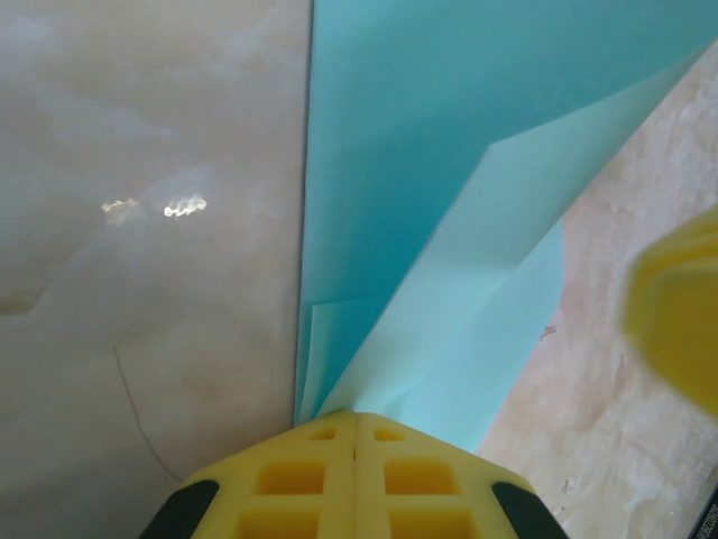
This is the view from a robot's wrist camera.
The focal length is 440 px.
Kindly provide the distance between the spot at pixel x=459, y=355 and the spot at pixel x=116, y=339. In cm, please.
8.1
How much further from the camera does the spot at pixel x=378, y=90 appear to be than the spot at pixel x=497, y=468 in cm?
2.1
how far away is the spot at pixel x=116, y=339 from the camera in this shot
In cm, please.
6.5
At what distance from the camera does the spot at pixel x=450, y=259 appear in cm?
10.7
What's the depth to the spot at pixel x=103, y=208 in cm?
6.2
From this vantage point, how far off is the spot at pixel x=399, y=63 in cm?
9.1
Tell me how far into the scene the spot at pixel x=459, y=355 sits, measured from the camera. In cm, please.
11.5
